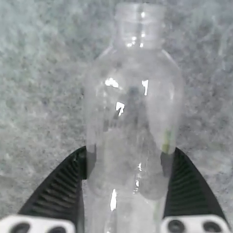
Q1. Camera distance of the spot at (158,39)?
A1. It's roughly 102 mm from the lens.

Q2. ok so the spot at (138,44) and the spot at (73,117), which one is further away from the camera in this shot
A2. The spot at (73,117) is farther.

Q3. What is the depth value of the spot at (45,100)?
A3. It's 125 mm away.

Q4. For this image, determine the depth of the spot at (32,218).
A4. 78 mm from the camera.

